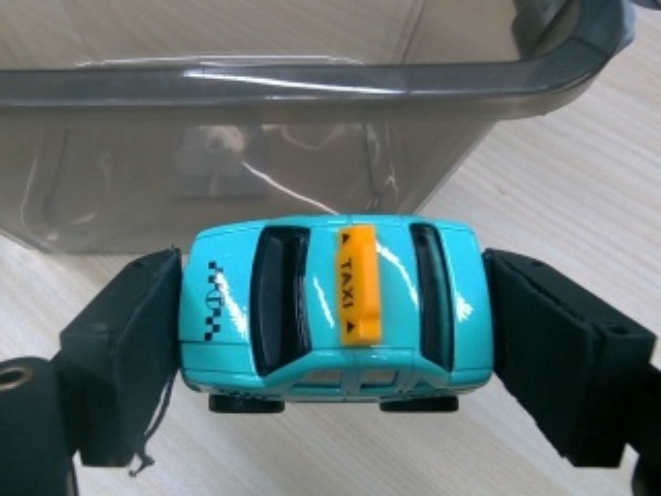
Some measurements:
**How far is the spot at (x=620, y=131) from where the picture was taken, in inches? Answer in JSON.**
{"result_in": 10.8}

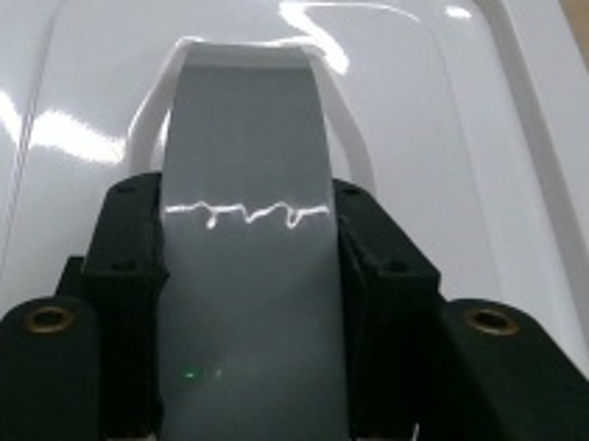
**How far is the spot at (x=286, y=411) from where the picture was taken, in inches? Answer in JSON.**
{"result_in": 3.1}

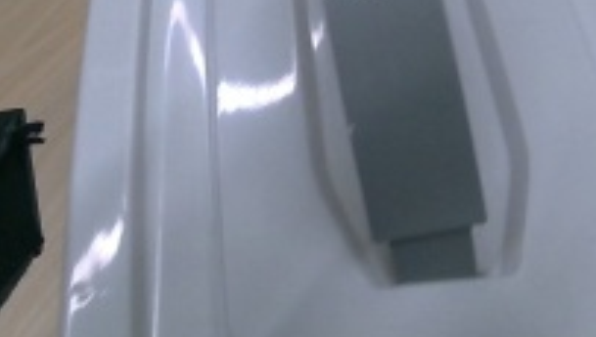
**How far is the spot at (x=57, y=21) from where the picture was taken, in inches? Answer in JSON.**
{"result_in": 13.8}

